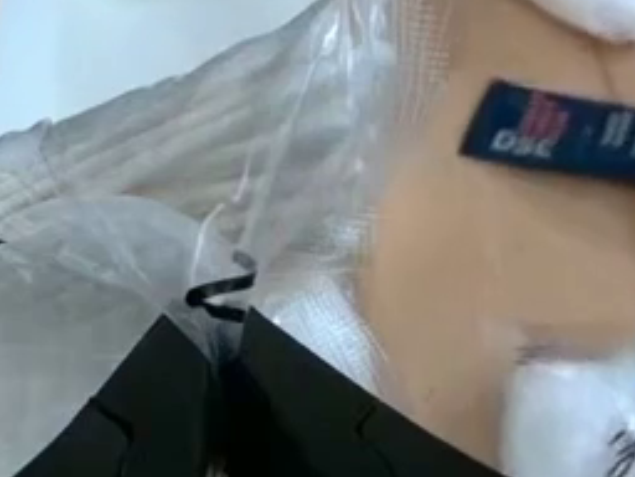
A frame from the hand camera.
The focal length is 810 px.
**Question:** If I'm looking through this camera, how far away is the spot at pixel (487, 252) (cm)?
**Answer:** Approx. 33.7 cm.

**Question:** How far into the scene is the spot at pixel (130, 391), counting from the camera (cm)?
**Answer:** Approx. 7.7 cm.

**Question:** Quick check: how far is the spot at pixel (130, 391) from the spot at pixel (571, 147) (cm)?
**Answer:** Approx. 30.2 cm.

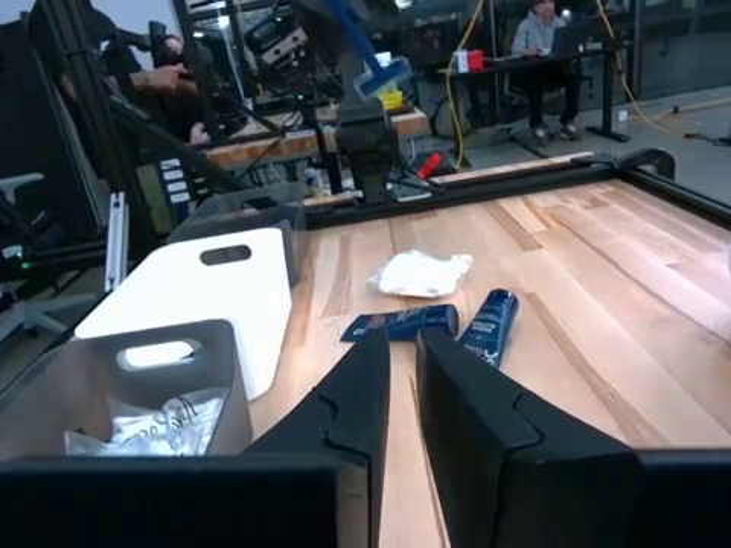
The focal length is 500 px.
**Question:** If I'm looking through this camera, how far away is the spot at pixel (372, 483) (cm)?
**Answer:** Approx. 6.4 cm.

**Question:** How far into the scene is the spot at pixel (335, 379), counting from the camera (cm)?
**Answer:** Approx. 8.0 cm.

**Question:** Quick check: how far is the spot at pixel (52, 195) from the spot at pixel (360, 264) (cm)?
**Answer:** Approx. 345.2 cm.

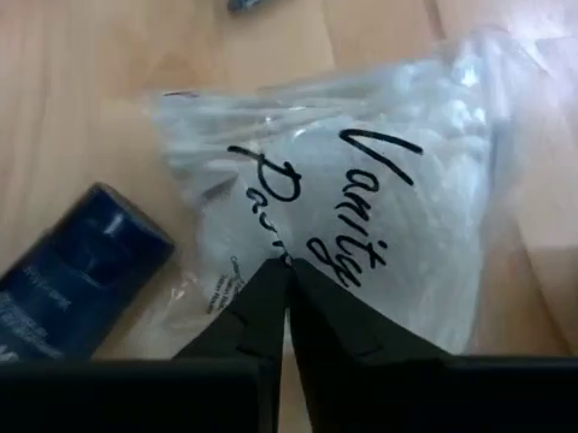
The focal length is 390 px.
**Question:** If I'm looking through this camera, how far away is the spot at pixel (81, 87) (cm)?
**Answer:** Approx. 13.2 cm.

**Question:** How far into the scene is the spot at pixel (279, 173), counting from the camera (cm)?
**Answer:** Approx. 12.2 cm.

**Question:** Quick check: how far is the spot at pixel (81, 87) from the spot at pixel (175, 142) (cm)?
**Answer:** Approx. 4.1 cm.

